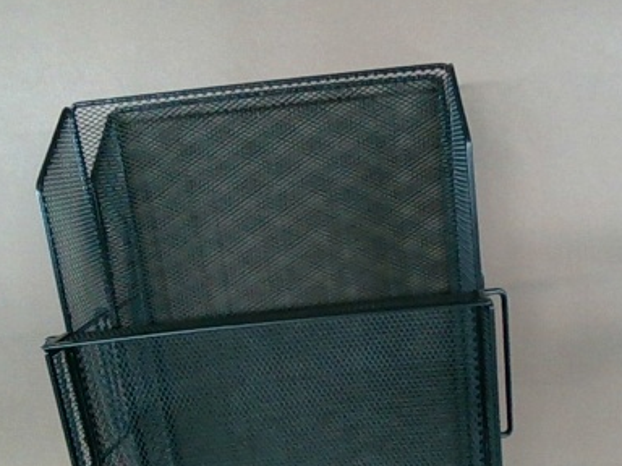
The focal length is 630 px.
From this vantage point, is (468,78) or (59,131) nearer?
(59,131)

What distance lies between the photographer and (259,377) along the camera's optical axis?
1.626 ft

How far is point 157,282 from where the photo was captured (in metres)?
0.49

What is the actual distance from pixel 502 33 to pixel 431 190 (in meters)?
0.12

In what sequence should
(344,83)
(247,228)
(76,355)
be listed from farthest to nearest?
(247,228)
(344,83)
(76,355)

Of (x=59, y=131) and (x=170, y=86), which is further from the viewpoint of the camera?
(x=170, y=86)

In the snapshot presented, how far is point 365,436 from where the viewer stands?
1.619ft

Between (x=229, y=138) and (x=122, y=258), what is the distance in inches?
4.62

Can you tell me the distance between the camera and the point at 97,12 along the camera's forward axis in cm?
47.6

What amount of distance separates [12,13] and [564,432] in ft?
1.74

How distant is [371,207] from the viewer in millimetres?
476

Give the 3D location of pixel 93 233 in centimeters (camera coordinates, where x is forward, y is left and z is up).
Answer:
(41.7, 14.1, -0.1)

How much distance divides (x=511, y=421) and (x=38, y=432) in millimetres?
389

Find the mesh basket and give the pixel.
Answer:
(287, 368)

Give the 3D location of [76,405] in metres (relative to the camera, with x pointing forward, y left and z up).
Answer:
(0.369, 0.138, -0.102)

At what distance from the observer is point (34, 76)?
1.589 feet

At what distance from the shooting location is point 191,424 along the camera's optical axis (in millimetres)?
503

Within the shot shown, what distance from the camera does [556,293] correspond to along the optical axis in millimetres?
477
